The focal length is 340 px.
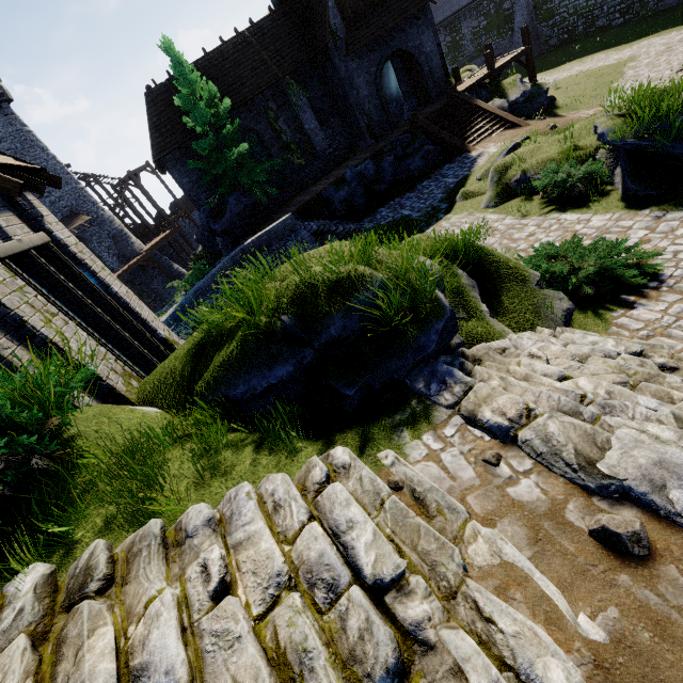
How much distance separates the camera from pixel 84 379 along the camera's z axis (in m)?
4.04

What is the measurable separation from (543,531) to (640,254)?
6323 millimetres

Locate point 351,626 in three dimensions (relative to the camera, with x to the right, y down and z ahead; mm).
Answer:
(63, 1773, 2121)

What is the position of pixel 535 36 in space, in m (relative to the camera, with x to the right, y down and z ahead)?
(21.25, -33.43, 37.47)

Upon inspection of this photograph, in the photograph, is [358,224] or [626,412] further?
[358,224]

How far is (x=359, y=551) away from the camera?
2.55m

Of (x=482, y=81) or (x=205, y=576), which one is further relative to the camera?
(x=482, y=81)

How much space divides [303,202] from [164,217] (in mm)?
28056

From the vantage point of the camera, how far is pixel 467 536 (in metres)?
2.69

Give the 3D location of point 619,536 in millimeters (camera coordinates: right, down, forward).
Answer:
(1868, 1309, 2295)

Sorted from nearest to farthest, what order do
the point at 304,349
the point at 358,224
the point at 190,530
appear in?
1. the point at 190,530
2. the point at 304,349
3. the point at 358,224

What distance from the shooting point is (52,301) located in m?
5.84

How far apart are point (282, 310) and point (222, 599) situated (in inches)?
128

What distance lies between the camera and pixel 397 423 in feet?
13.2

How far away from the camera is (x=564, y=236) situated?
8.65m

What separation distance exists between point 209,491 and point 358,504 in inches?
62.3

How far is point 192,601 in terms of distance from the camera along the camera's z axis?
7.75 feet

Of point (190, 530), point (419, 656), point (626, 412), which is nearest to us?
point (419, 656)

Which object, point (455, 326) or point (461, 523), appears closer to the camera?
point (461, 523)

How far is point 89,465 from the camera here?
378 centimetres

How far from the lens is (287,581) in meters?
2.43

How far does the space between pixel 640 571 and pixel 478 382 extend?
2.03m

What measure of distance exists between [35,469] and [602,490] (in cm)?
519
